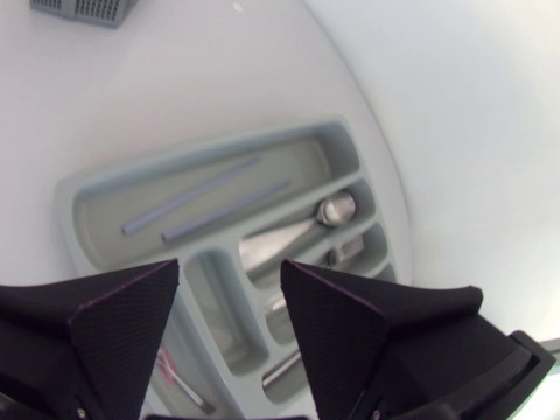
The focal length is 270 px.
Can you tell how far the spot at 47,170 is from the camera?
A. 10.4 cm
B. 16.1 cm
B
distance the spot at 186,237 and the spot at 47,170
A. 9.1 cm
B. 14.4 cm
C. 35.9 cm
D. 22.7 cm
B
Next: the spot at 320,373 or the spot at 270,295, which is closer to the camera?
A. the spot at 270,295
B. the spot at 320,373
B
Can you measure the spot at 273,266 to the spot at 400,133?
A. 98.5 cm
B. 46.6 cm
B
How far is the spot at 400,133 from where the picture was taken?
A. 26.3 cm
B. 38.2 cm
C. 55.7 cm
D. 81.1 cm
C
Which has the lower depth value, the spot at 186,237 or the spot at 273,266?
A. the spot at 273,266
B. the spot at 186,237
B
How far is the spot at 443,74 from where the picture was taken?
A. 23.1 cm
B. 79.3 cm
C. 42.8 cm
C
